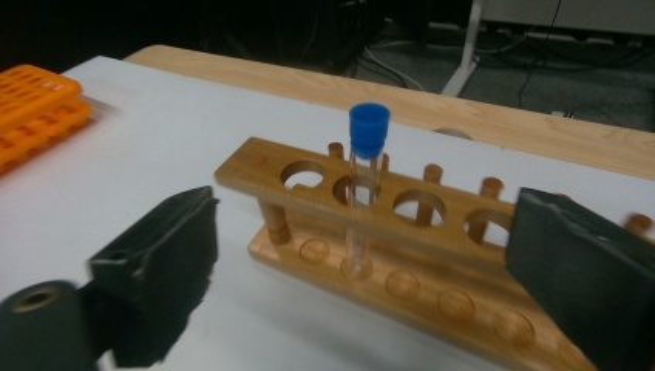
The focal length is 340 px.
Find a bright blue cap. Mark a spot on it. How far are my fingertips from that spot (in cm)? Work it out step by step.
Where the fingertips would meet: at (353, 204), depth: about 11.2 cm
Bright blue cap: at (369, 113), depth: about 13.2 cm
Ahead = object depth - fingertip depth = 13.2 - 11.2 = 2.0 cm
Right of the fingertips: about 0.8 cm
Down from the fingertips: about -3.5 cm
Straight-line distance = sqrt(ahead^2 + right^2 + down^2) = sqrt(2.0^2 + 0.8^2 + (-3.5)^2) = 4.1 cm
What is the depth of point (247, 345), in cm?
19.6
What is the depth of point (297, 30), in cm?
145.3
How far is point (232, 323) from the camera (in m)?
0.21
